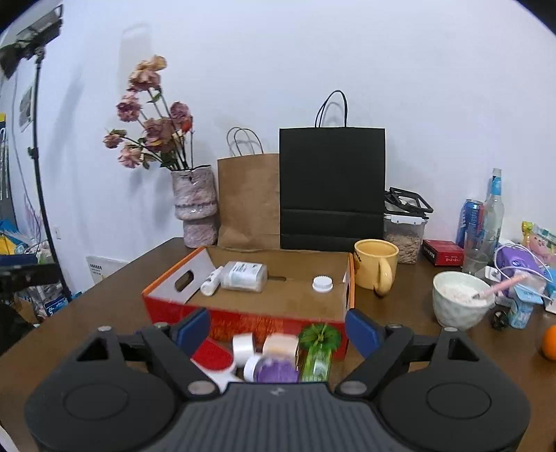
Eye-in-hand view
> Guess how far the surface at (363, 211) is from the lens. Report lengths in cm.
57.4 cm
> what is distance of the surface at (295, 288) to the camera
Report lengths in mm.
522 mm
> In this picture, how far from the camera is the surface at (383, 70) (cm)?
51.7 cm
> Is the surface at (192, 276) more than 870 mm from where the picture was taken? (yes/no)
no
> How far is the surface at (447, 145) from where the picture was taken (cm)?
54.1 cm
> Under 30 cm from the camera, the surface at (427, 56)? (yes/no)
no
